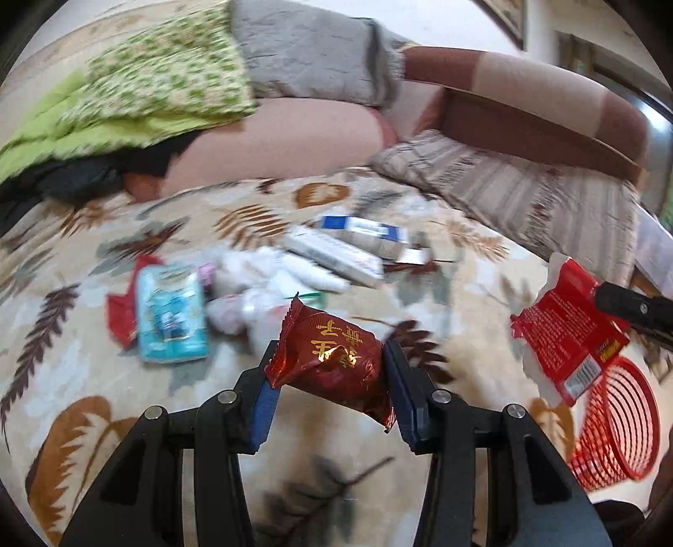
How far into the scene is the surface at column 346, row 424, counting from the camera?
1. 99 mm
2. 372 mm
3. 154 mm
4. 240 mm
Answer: 3
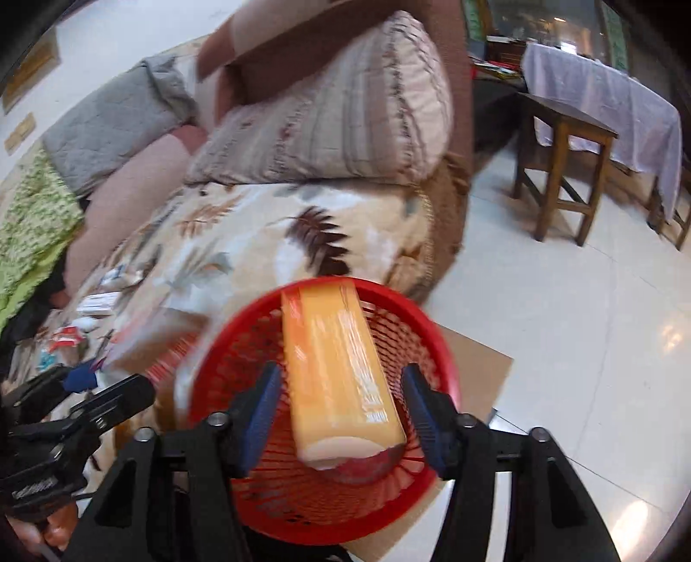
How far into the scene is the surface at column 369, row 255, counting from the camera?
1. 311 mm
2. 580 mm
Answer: 1
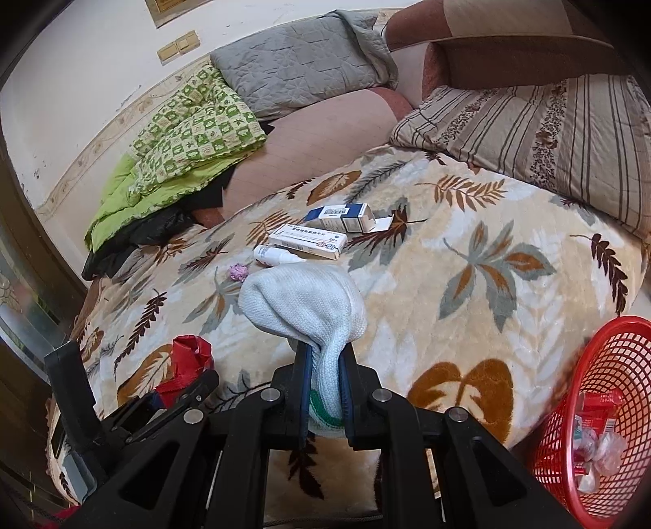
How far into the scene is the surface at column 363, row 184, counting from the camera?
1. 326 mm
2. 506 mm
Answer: 2
